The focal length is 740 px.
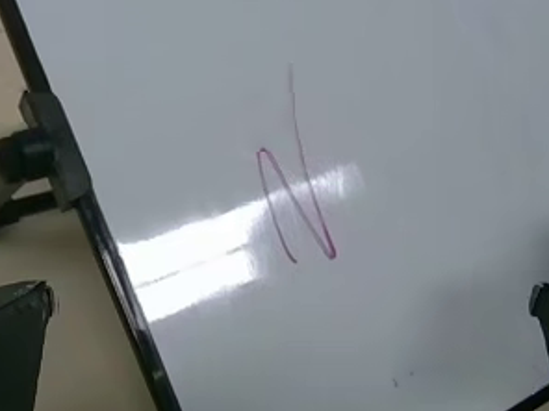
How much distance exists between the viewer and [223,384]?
193 mm

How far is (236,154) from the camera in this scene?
21.9 centimetres

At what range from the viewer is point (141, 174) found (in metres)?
0.203

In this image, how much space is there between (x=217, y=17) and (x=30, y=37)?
0.195 feet

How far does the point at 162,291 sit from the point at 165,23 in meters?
0.083

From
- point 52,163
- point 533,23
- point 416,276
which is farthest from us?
point 533,23

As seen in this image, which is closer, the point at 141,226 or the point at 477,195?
the point at 141,226

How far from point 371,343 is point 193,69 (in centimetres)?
9.8

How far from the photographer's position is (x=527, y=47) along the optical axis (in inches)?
11.66

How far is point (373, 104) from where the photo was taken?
24.9 cm

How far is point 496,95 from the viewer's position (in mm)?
279

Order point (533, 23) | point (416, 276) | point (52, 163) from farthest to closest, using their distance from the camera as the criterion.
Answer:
point (533, 23) > point (416, 276) > point (52, 163)

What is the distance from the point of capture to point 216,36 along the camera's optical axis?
0.229 m

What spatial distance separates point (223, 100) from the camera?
0.731ft

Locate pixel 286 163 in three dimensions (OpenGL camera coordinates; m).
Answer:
(0.003, 0.012, -0.226)

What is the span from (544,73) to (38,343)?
0.826 feet

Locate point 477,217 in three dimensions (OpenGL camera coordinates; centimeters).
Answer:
(6.9, -0.4, -25.4)

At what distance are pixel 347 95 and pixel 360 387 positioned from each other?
0.096 m

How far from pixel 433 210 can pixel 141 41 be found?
108 mm

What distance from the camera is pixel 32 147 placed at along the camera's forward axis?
0.187 m

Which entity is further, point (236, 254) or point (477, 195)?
point (477, 195)

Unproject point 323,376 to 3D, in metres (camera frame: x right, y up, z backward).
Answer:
(0.014, -0.049, -0.207)
